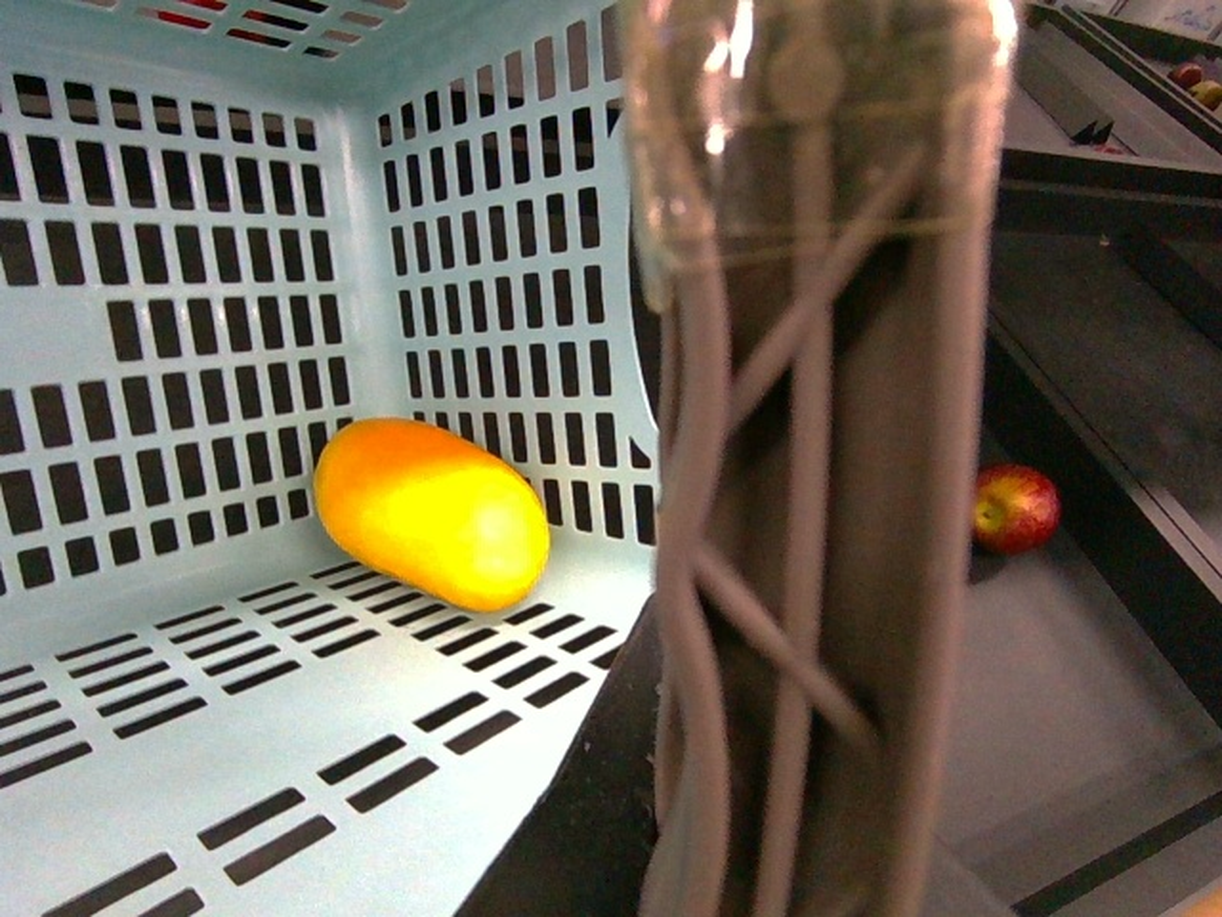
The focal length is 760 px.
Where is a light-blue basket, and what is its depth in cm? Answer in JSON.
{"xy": [170, 383], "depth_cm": 29.4}
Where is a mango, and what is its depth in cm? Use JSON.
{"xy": [430, 512], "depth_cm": 29.3}
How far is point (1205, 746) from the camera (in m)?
0.648
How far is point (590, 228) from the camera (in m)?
0.281
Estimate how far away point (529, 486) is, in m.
0.321
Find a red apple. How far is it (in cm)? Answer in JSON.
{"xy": [1014, 509], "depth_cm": 68.0}
